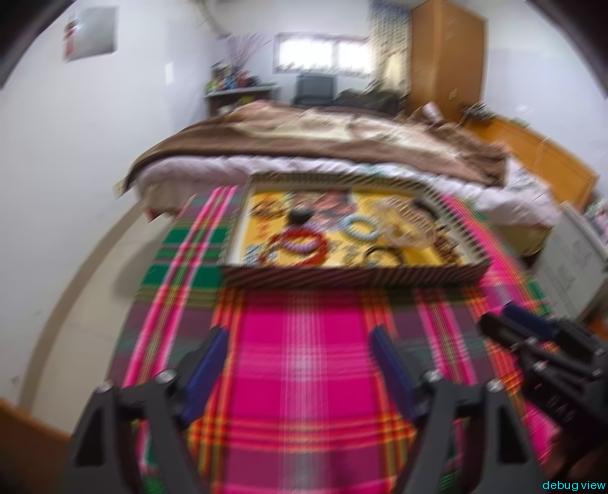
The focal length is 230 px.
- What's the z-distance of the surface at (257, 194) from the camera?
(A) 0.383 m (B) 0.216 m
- A
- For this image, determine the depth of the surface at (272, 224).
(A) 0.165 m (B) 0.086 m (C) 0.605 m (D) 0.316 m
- D
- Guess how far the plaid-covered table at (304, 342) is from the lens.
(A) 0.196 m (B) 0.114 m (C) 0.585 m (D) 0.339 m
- A
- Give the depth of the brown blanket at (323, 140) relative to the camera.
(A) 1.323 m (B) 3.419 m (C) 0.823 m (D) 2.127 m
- C
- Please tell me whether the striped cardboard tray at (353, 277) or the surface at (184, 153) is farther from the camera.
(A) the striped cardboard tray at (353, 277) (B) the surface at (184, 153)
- B
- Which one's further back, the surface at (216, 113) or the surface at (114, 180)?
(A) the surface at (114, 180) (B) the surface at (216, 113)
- B
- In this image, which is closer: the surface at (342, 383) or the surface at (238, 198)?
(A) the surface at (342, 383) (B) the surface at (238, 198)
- A
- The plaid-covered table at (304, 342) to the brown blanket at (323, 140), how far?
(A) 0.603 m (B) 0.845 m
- B
